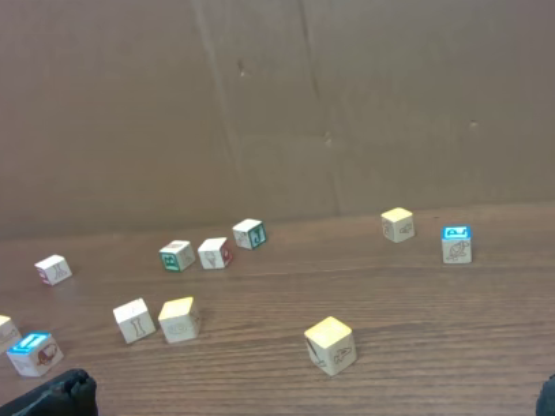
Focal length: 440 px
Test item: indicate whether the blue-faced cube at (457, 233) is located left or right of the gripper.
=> right
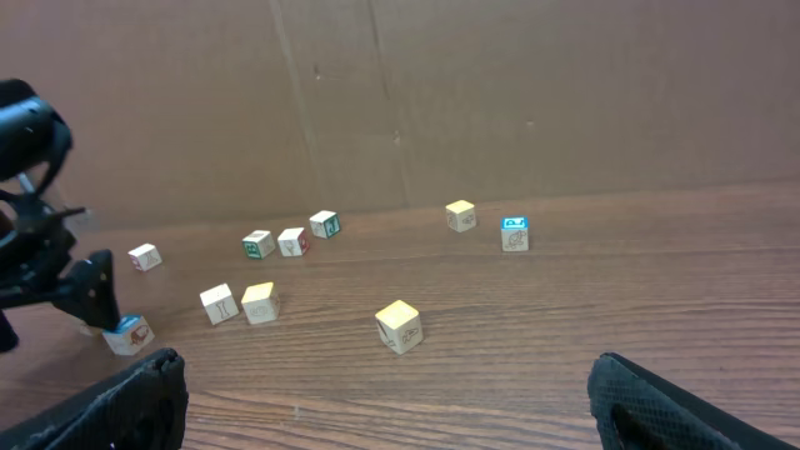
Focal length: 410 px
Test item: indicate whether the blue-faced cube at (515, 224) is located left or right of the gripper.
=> right
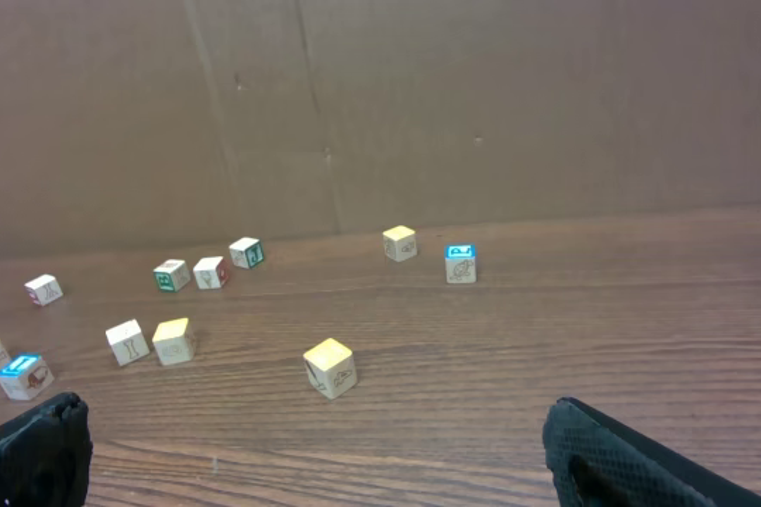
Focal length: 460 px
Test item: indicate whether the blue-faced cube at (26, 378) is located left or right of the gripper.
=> left
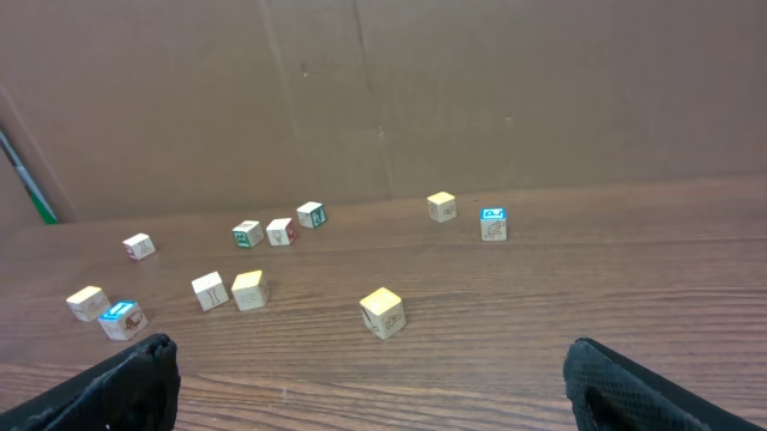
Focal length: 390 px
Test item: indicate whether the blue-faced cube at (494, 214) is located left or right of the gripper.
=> right
